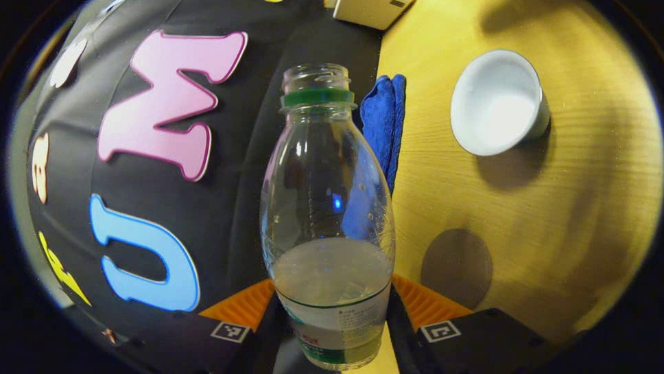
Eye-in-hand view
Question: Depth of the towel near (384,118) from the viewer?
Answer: Around 34.2 cm.

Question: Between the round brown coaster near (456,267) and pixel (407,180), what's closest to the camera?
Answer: The closer one is the round brown coaster near (456,267).

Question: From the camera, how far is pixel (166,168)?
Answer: Looks like 34.5 cm.

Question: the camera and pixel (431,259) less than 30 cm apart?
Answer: Yes

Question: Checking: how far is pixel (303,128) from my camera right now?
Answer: Roughly 8.7 cm from the viewpoint.

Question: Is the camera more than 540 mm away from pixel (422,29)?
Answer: No

